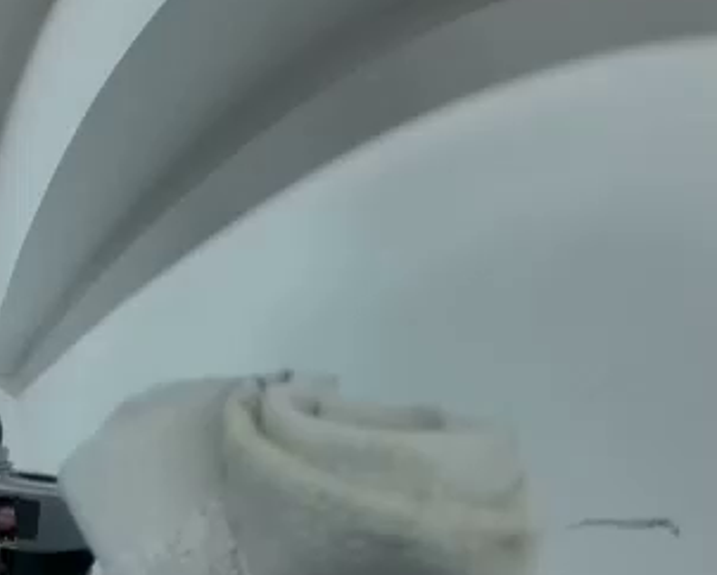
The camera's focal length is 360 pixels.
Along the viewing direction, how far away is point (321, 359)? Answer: Roughly 32.6 cm.
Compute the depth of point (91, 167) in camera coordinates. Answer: Its depth is about 41.2 cm.
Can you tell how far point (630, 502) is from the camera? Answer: That's 18.7 cm.
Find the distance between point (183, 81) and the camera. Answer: Its depth is about 35.0 cm.
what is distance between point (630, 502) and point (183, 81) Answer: Approximately 53.5 cm.
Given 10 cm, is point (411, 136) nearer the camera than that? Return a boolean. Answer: False
